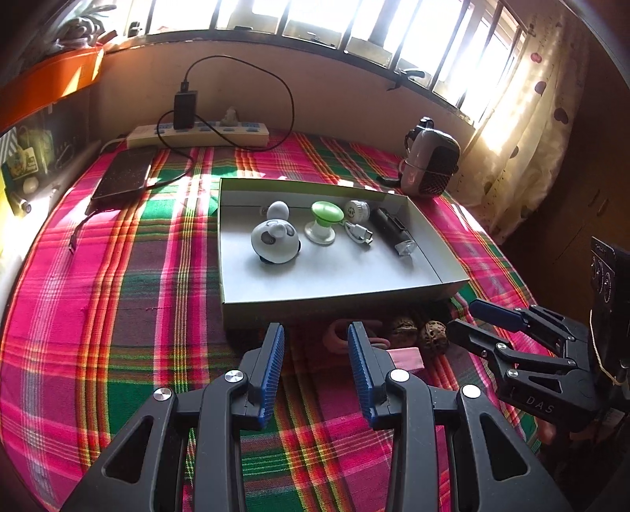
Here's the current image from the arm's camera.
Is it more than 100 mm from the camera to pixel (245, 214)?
yes
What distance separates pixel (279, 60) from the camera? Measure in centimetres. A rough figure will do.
It's roughly 35 cm from the lens.
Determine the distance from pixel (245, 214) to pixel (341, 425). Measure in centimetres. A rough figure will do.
About 21 cm apart.
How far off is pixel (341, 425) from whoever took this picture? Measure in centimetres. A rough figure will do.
Its depth is about 13 cm.
